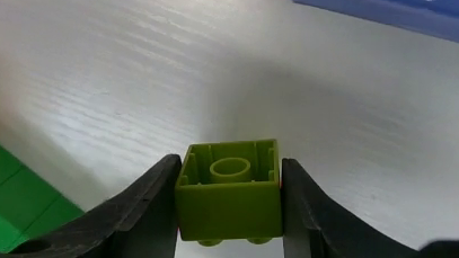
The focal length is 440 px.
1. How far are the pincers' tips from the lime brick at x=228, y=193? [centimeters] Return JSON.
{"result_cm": 1.9}
